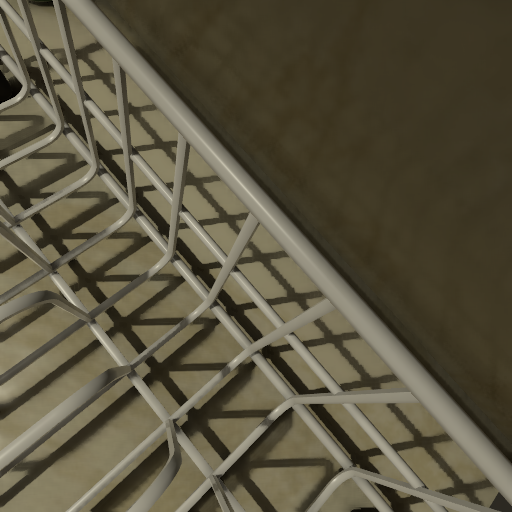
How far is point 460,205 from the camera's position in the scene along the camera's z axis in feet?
0.47

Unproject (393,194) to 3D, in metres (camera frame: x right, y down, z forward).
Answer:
(0.062, -0.028, 0.166)

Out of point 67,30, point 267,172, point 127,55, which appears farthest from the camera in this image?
point 267,172

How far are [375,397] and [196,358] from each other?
0.11 meters

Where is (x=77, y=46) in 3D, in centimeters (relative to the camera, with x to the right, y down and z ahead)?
(-11.7, -13.8, 24.3)

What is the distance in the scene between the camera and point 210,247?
137 mm

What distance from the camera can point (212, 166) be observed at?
9.4 centimetres

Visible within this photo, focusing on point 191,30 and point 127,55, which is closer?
point 127,55

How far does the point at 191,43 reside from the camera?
213mm

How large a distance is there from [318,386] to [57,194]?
16.9 cm

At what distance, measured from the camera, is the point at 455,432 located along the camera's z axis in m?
0.08

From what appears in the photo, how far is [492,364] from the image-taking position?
0.18 m

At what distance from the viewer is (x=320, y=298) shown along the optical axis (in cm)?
22.0

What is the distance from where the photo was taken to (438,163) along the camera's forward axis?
0.458ft

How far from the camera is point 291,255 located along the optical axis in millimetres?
90

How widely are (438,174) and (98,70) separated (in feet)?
0.71

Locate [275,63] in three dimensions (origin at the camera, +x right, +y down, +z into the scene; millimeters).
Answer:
(9, -90, 172)

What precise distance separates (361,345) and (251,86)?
157 millimetres

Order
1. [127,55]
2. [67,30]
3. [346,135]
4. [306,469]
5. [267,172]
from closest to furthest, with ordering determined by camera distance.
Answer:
[127,55], [67,30], [346,135], [306,469], [267,172]

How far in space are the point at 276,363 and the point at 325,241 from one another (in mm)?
81

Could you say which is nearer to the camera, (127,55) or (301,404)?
(127,55)

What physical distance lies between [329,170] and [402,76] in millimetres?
64
